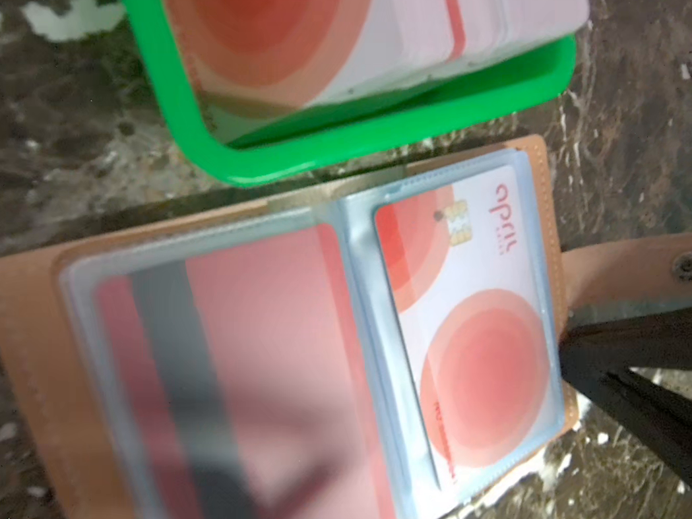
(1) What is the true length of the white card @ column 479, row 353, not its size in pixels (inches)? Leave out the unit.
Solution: 3
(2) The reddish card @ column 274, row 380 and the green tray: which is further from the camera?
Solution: reddish card
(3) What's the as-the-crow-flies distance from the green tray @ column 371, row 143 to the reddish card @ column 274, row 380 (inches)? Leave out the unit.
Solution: 2
